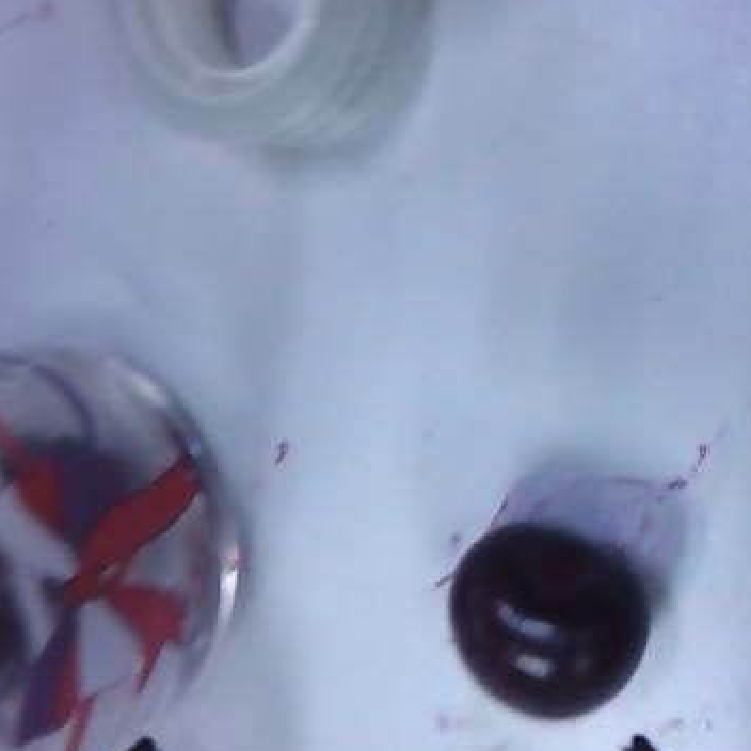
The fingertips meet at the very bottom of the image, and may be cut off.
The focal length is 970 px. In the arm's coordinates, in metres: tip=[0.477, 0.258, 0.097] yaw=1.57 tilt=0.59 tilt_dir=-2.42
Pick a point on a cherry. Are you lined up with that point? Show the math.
Cherry: at (547, 617)
Spot straight below the gripper: (535, 615)
Offset right in the picture ≈ 0.001 m
Offset up in the picture ≈ 0.000 m
Picture right, in the arm's axes = (cos(yaw), sin(yaw)) = (cos(1.57), sin(1.57)) = (0.001, 1.000)
Picture up, in the arm's axes = (-sin(yaw), cos(yaw)) = (-1.000, 0.001)
Move = offset right * picture right + offset up * picture up = 0.001 * (0.001, 1.000) + 0.000 * (-1.000, 0.001) = (0.000, 0.001) m
Target = tip + move = (0.477, 0.258) + (0.000, 0.001) = (0.477, 0.259) m
Distance to move = sqrt(0.000^2 + 0.001^2) = 0.001 m
Lined up (within 0.02 m)? 0.001 < 0.02, so yes
